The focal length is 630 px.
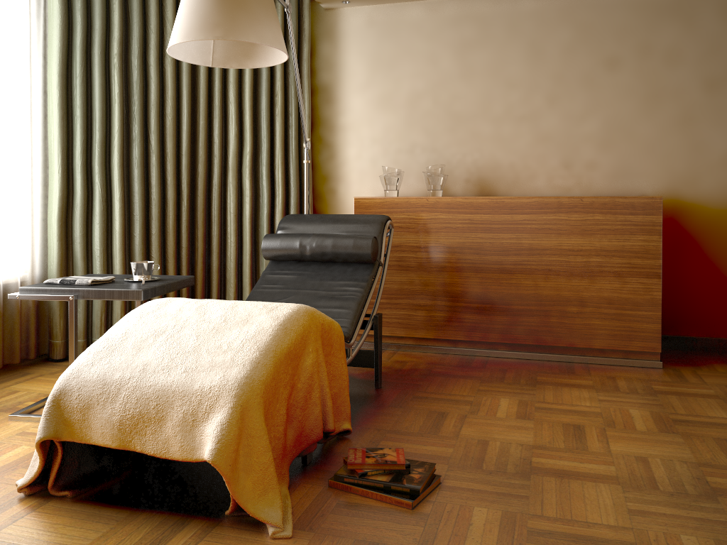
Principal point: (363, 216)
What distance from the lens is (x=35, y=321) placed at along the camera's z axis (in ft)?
10.8

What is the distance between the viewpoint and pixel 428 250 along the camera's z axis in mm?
3592

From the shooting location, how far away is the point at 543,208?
11.2 feet

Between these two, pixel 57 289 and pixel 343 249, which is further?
pixel 343 249

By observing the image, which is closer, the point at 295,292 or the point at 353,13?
the point at 295,292

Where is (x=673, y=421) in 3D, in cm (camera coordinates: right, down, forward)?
(121, 80, 246)

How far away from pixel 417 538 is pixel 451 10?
322 centimetres

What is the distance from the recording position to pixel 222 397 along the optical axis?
1640 millimetres

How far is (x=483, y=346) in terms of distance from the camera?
3537mm

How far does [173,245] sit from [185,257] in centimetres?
11

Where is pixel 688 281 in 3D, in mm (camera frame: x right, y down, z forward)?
(1871, 376, 3613)

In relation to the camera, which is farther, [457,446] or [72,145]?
[72,145]

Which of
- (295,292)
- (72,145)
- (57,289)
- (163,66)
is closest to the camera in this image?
(57,289)

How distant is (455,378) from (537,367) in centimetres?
51

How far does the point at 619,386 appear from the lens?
294 centimetres

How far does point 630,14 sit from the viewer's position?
12.1ft

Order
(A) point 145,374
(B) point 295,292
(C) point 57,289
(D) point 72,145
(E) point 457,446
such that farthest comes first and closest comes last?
(D) point 72,145 > (B) point 295,292 > (C) point 57,289 > (E) point 457,446 > (A) point 145,374

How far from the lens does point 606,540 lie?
1575mm

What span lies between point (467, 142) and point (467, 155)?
0.09 m

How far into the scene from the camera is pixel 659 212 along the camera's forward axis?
3247 mm

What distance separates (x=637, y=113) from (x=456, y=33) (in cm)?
120

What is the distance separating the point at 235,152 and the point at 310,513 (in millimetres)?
2514

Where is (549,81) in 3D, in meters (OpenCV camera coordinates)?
(1.13, -0.82, 3.81)
